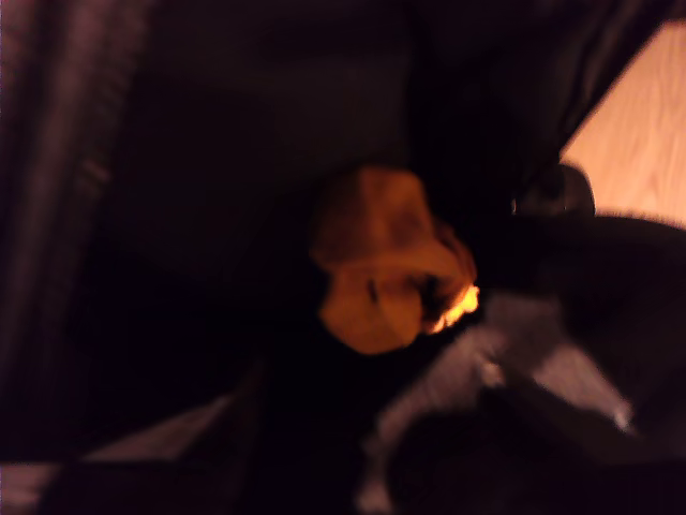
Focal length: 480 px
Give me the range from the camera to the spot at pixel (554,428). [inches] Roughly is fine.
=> 3 in
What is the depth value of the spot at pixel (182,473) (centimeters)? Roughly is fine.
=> 9 cm
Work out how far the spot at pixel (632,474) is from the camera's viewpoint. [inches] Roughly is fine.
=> 3 in
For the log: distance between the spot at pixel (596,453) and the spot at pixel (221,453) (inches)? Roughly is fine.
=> 3 in
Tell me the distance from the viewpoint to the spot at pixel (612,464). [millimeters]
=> 76 mm
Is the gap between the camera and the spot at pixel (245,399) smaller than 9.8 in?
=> yes
